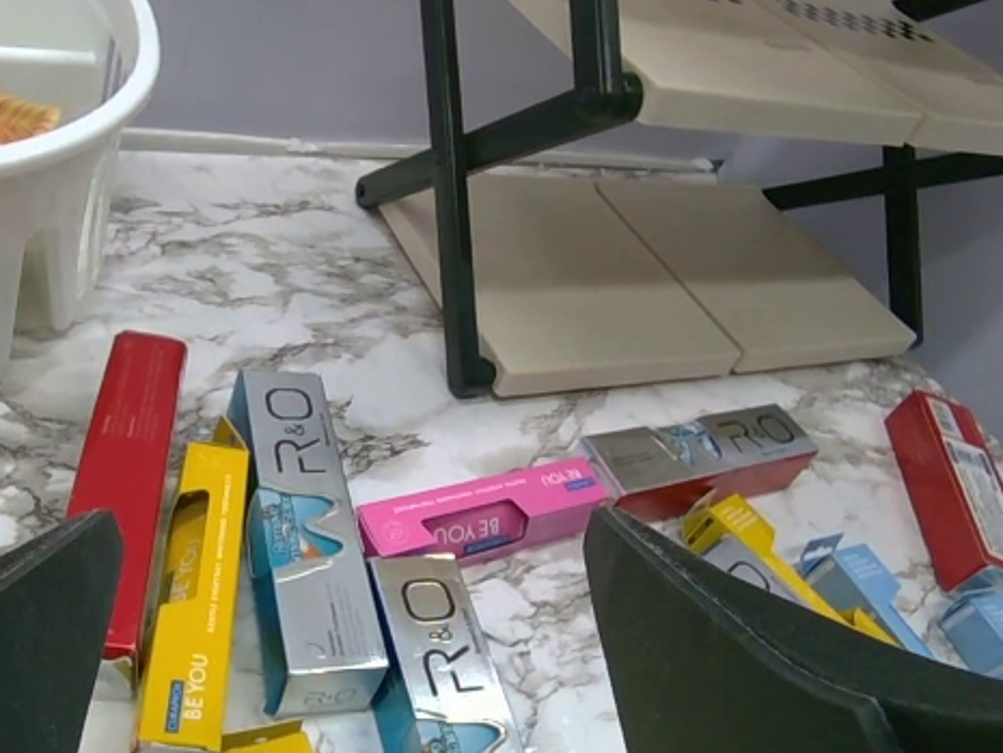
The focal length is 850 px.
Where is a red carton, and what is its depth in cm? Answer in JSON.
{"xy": [978, 544], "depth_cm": 56.9}
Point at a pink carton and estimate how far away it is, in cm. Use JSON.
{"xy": [486, 518], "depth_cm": 47.0}
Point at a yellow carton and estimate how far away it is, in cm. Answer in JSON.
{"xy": [184, 689], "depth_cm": 34.8}
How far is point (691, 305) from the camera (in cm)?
69.8
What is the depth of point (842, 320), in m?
0.76
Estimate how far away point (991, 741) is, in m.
0.05
